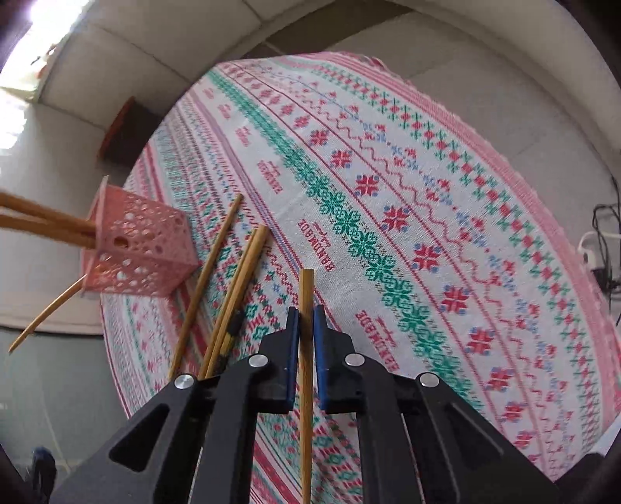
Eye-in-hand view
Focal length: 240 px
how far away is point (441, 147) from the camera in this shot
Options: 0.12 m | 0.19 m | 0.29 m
0.12 m
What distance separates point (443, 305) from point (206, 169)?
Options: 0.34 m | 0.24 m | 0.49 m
0.24 m
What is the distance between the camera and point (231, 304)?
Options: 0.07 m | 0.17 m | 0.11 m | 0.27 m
0.17 m
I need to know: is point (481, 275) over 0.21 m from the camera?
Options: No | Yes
No
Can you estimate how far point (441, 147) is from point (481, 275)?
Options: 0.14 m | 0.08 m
0.08 m
